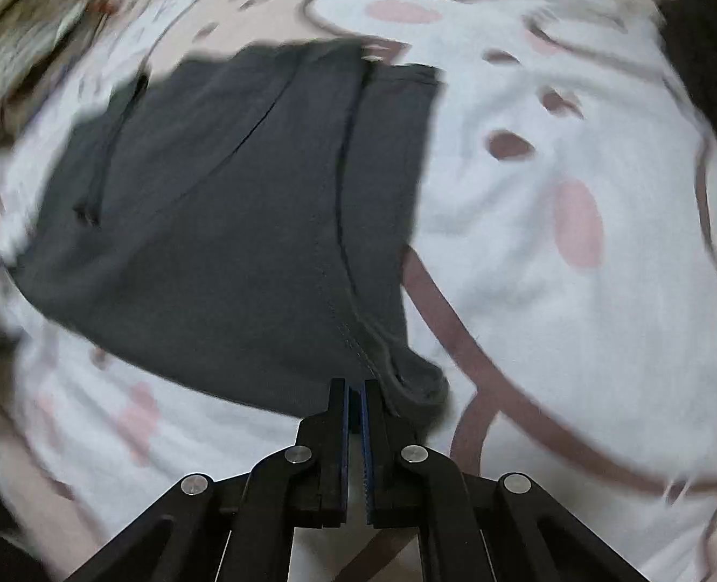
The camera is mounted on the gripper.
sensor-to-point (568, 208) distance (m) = 0.136
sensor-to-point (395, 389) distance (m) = 0.121
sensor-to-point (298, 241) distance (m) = 0.153
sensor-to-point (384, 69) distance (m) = 0.179
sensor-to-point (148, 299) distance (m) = 0.162
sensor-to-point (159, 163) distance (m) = 0.189
